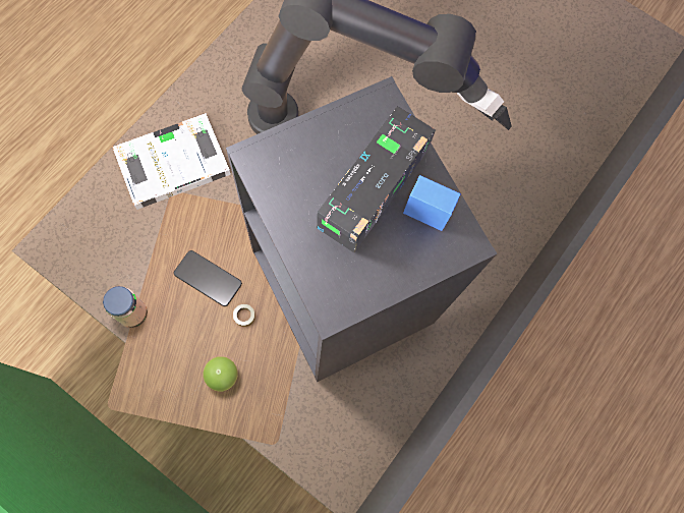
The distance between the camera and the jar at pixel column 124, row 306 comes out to 1.40m.
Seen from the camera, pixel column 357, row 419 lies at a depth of 1.49m.
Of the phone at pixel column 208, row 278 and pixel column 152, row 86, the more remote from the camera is pixel column 152, row 86.
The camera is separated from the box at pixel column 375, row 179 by 0.99m.
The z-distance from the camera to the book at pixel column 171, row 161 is 1.61m.
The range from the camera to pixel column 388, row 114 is 1.10m.
